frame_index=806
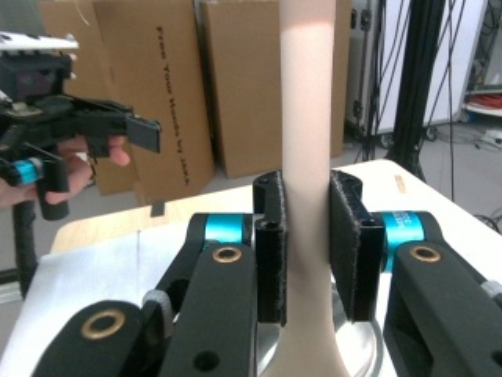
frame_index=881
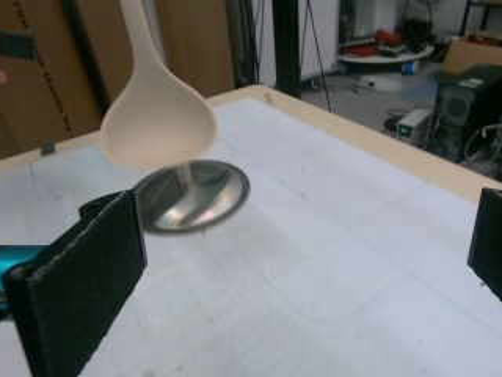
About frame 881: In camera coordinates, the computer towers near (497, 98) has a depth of 1.5 metres.
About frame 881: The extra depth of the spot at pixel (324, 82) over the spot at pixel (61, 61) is 1.0 metres.
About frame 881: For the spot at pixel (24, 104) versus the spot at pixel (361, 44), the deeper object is the spot at pixel (361, 44).
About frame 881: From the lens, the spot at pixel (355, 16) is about 3.0 metres away.
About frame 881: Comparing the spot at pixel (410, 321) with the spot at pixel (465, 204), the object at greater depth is the spot at pixel (465, 204).
